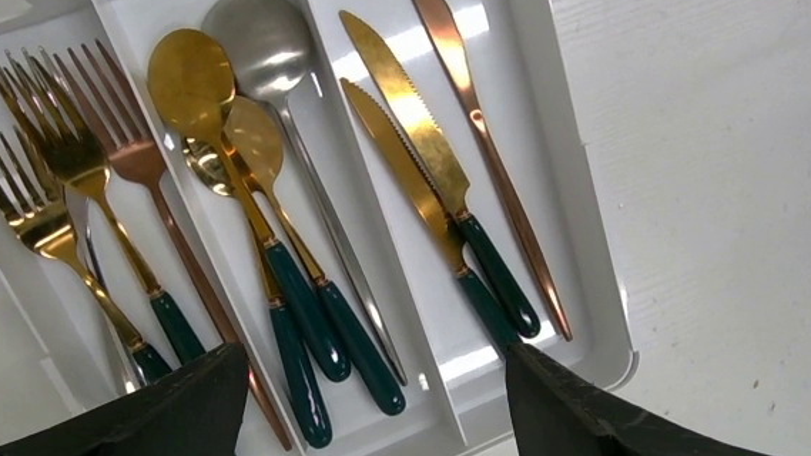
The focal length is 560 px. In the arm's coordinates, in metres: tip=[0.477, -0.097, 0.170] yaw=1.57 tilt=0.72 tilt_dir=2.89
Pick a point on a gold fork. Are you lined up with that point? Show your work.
Gold fork: at (40, 221)
Where the gripper would land if it went straight down: (324, 272)
Gap right in the picture ≈ -0.125 m
Gap up in the picture ≈ 0.029 m
Picture right, in the arm's axes = (cos(yaw), sin(yaw)) = (cos(1.57), sin(1.57)) = (0.001, 1.000)
Picture up, in the arm's axes = (-sin(yaw), cos(yaw)) = (-1.000, 0.001)
Move = gap right * picture right + gap up * picture up = -0.125 * (0.001, 1.000) + 0.029 * (-1.000, 0.001) = (-0.029, -0.125) m
New position = tip + move = (0.477, -0.097) + (-0.029, -0.125) = (0.448, -0.222) m
Distance to move = sqrt((-0.029)^2 + (-0.125)^2) = 0.128 m
Lined up (within 0.02 m)? 0.128 >= 0.02, so no
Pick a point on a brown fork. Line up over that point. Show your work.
Brown fork: at (120, 126)
Where the gripper would land if it went straight down: (324, 272)
Gap right in the picture ≈ -0.088 m
Gap up in the picture ≈ 0.071 m
Picture right, in the arm's axes = (cos(yaw), sin(yaw)) = (cos(1.57), sin(1.57)) = (0.001, 1.000)
Picture up, in the arm's axes = (-sin(yaw), cos(yaw)) = (-1.000, 0.001)
Move = gap right * picture right + gap up * picture up = -0.088 * (0.001, 1.000) + 0.071 * (-1.000, 0.001) = (-0.071, -0.088) m
New position = tip + move = (0.477, -0.097) + (-0.071, -0.088) = (0.406, -0.185) m
Distance to move = sqrt((-0.071)^2 + (-0.088)^2) = 0.113 m
Already lined up (within 0.02 m)? 0.113 >= 0.02, so no
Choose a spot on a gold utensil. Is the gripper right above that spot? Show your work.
Gold utensil: at (434, 9)
Where the gripper would land if it went straight down: (324, 272)
Gap right in the picture ≈ 0.057 m
Gap up in the picture ≈ 0.128 m
Picture right, in the arm's axes = (cos(yaw), sin(yaw)) = (cos(1.57), sin(1.57)) = (0.001, 1.000)
Picture up, in the arm's axes = (-sin(yaw), cos(yaw)) = (-1.000, 0.001)
Move = gap right * picture right + gap up * picture up = 0.057 * (0.001, 1.000) + 0.128 * (-1.000, 0.001) = (-0.128, 0.057) m
New position = tip + move = (0.477, -0.097) + (-0.128, 0.057) = (0.349, -0.040) m
Distance to move = sqrt((-0.128)^2 + 0.057^2) = 0.140 m
Lined up (within 0.02 m)? 0.140 >= 0.02, so no
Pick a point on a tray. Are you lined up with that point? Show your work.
Tray: at (126, 2)
Where the gripper would land if it went straight down: (324, 272)
Gap right in the picture ≈ -0.083 m
Gap up in the picture ≈ 0.123 m
Picture right, in the arm's axes = (cos(yaw), sin(yaw)) = (cos(1.57), sin(1.57)) = (0.001, 1.000)
Picture up, in the arm's axes = (-sin(yaw), cos(yaw)) = (-1.000, 0.001)
Move = gap right * picture right + gap up * picture up = -0.083 * (0.001, 1.000) + 0.123 * (-1.000, 0.001) = (-0.123, -0.083) m
New position = tip + move = (0.477, -0.097) + (-0.123, -0.083) = (0.354, -0.180) m
Distance to move = sqrt((-0.123)^2 + (-0.083)^2) = 0.148 m
Lined up (within 0.02 m)? 0.148 >= 0.02, so no
